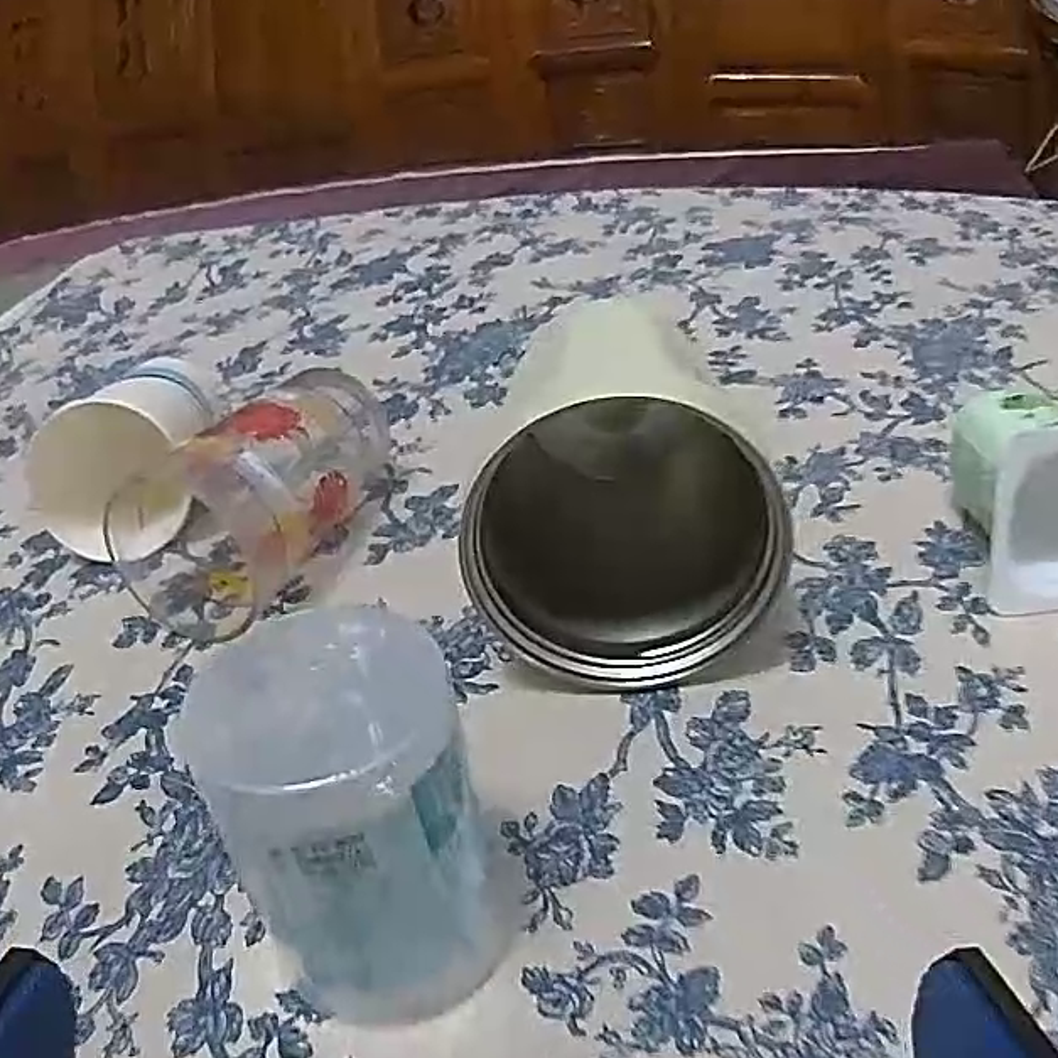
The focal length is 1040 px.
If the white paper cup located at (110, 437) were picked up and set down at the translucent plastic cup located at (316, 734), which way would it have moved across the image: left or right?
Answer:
right
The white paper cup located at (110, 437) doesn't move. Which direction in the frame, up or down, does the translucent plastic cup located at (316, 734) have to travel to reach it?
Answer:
up
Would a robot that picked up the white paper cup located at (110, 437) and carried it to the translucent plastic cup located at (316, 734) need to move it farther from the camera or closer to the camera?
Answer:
closer
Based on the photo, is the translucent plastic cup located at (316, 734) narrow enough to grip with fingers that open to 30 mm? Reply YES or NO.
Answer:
NO
